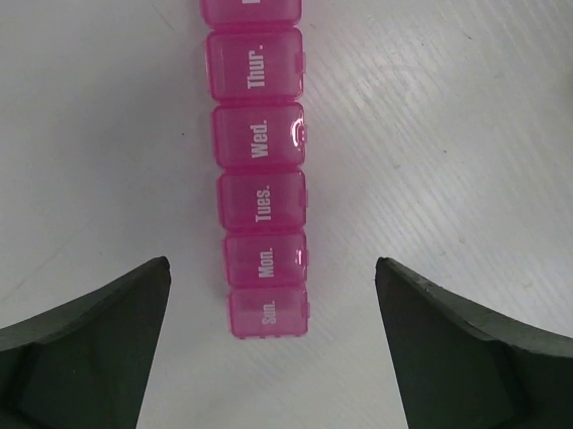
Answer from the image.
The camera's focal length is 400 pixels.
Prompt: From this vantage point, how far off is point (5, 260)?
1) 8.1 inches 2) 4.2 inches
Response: 1)

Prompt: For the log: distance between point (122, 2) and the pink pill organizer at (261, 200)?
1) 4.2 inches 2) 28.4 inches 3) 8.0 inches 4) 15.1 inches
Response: 1)

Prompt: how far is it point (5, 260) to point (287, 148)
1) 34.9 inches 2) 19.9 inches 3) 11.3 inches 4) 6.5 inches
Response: 4)

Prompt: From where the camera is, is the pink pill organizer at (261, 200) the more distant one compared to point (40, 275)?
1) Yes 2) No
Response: 2)

